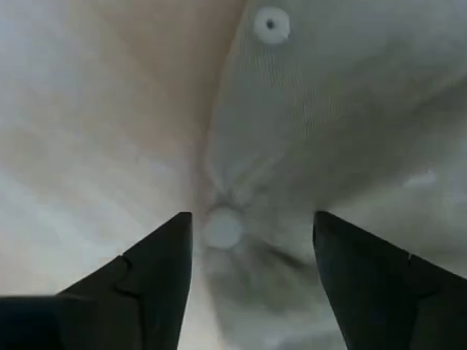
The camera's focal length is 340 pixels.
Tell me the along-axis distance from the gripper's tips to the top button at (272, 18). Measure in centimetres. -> 3.8
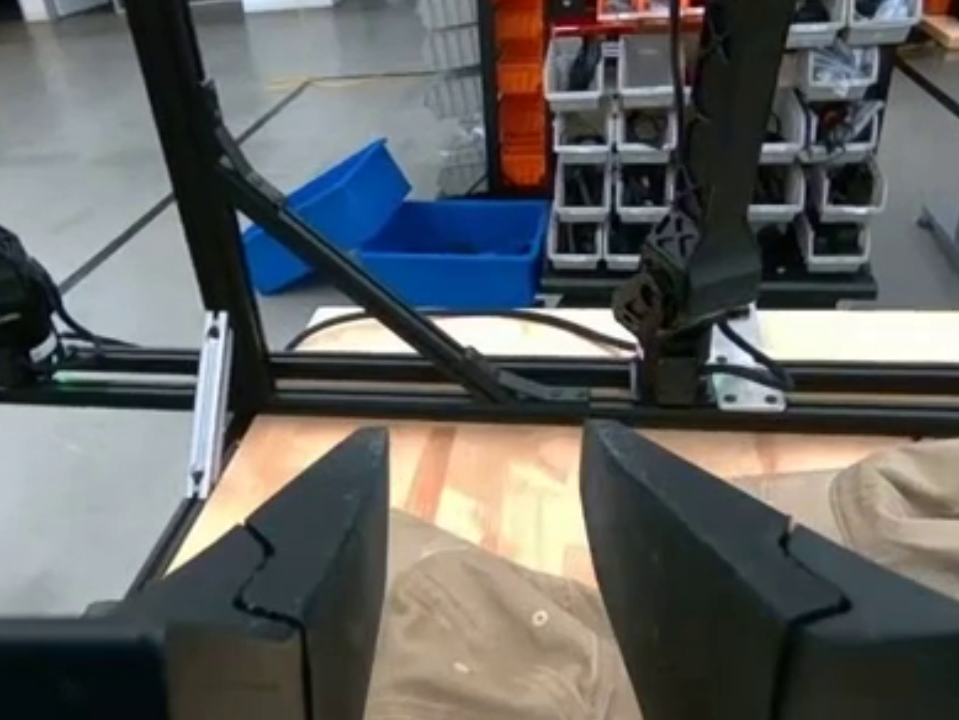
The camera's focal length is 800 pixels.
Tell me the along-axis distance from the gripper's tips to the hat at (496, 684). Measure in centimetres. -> 21.5
